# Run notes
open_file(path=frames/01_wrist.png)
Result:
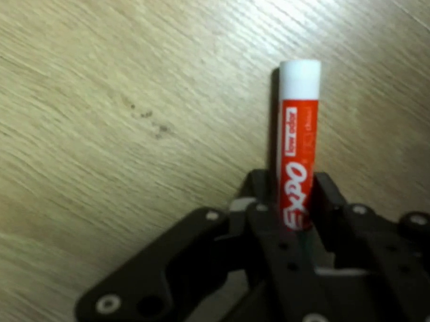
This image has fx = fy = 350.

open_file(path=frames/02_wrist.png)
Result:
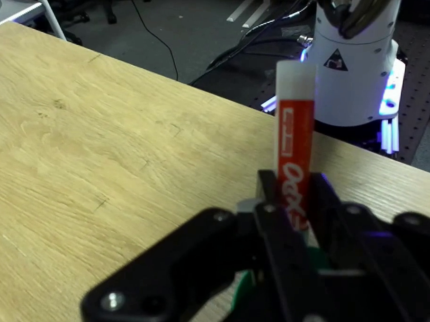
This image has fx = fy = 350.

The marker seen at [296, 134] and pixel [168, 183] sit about 0.233 m from each other.
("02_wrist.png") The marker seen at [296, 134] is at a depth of 0.159 m.
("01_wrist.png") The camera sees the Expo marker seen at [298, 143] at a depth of 0.157 m.
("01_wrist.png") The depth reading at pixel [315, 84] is 0.155 m.
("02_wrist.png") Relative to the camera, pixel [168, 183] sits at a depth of 0.373 m.
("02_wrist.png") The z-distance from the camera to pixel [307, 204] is 0.163 m.
